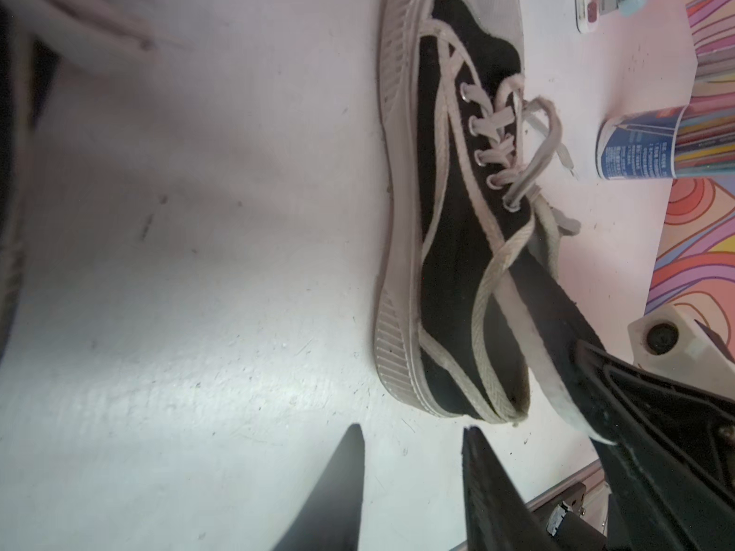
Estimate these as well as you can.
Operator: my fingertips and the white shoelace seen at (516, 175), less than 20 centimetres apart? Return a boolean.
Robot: true
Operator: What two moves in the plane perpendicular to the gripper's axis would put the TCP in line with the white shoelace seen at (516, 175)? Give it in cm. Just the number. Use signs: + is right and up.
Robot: 5.0, 5.8
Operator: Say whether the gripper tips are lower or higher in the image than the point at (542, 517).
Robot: higher
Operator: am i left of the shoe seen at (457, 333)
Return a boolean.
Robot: true
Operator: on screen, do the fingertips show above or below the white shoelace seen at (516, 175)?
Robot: below
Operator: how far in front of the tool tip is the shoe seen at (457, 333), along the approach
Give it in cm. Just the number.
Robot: 5.0
